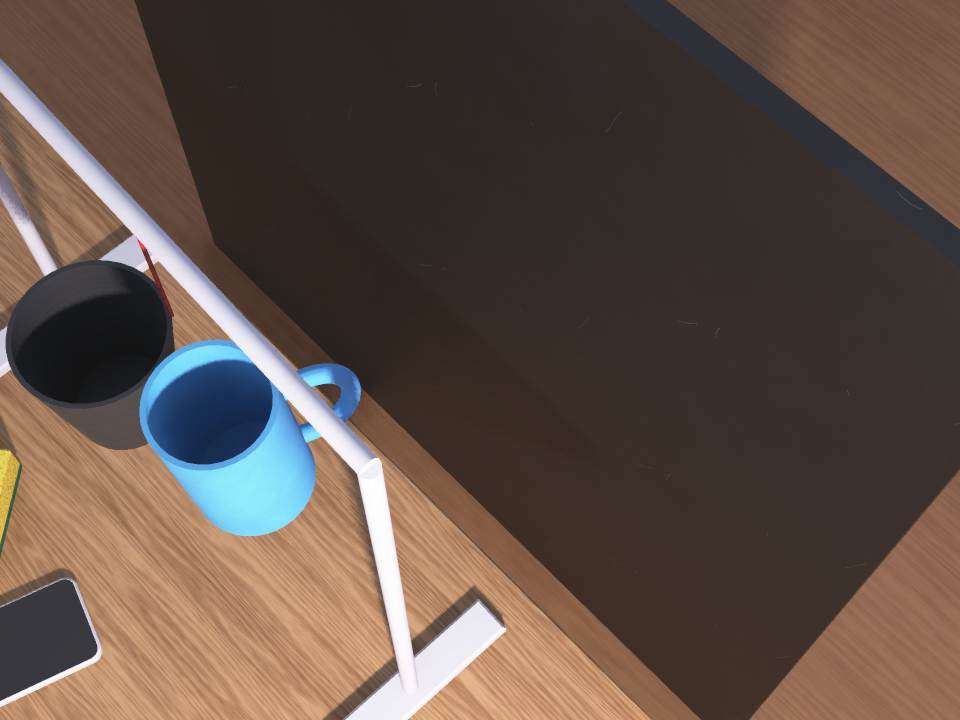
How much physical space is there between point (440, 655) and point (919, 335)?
412 millimetres

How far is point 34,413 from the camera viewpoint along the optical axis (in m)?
1.145

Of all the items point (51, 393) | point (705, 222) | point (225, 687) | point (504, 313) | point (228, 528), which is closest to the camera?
point (228, 528)

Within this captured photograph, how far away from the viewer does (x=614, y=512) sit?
155.4cm

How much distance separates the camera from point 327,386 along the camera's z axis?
2044mm

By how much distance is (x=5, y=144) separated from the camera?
1253mm

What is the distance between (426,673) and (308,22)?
1.941 ft

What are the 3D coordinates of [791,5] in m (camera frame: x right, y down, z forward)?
(0.502, -0.571, 2.332)

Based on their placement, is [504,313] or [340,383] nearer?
[340,383]

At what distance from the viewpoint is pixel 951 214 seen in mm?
2166

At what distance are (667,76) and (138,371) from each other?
37.4cm

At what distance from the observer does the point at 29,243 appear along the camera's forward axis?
1079mm

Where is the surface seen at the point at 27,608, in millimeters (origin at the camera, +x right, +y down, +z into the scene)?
(-334, 184, 1070)

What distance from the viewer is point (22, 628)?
41.87 inches

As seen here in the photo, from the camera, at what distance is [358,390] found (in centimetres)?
72.7

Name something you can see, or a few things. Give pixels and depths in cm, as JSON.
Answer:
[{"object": "mug", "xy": [222, 421], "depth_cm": 76.8}]

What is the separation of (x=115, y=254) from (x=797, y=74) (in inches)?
54.81

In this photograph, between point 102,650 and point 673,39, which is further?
point 102,650
